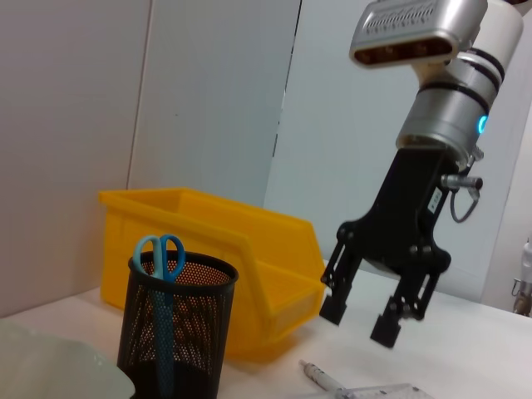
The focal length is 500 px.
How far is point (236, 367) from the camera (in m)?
0.461
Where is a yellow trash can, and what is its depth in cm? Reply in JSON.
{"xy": [272, 249], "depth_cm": 57.6}
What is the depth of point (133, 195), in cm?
55.6
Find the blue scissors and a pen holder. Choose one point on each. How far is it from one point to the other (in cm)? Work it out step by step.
Blue scissors: at (161, 301), depth ≈ 34.8 cm
Pen holder: at (176, 323), depth ≈ 35.3 cm
Difference across the image ≈ 1.9 cm
Depth difference = 35.3 - 34.8 = 0.5 cm
Straight-line distance = √(difference across the image² + depth difference²) = √(1.9² + 0.5²) = 2.0 cm
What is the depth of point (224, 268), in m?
0.408
